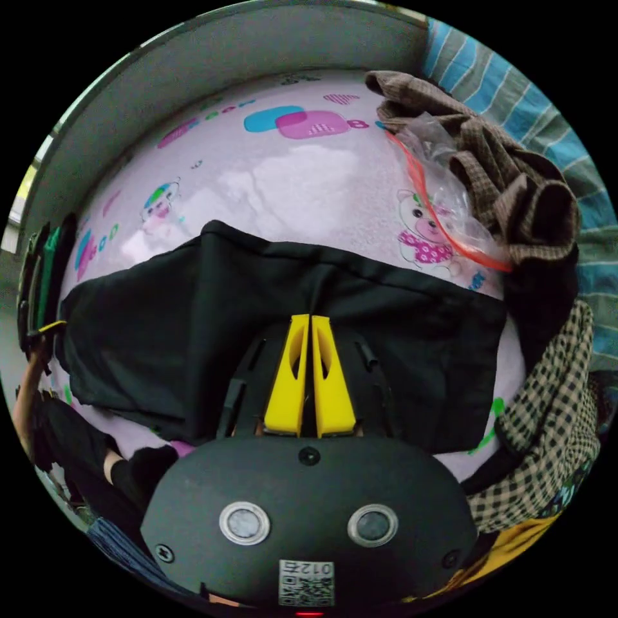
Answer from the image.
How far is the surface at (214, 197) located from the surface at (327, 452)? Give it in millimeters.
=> Somewhere around 301 mm.
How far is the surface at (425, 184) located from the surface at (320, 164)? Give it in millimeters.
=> Somewhere around 154 mm.
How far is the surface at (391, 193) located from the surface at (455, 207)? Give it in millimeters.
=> Somewhere around 94 mm.
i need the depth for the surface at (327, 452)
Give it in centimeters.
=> It's roughly 4.4 cm from the lens.
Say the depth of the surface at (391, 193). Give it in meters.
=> Roughly 0.192 m.
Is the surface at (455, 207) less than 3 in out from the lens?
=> no
